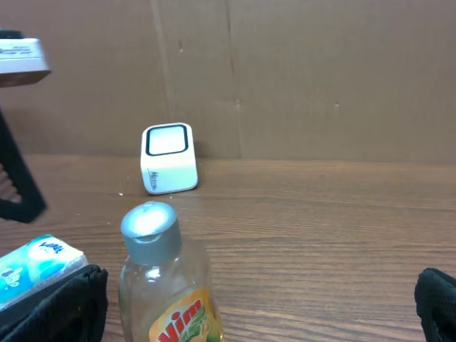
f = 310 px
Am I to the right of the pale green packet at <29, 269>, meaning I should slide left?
Yes.
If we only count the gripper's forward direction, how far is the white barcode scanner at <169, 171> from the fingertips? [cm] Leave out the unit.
39.1
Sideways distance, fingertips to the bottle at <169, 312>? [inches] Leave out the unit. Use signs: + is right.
-2.3
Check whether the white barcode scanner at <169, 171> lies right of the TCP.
No.
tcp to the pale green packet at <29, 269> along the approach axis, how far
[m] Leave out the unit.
0.091
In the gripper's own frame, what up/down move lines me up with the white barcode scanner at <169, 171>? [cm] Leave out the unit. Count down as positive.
14.3
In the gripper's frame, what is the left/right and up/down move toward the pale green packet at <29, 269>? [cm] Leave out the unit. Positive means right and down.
[-16.7, 8.0]
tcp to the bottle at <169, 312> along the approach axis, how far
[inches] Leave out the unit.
2.2
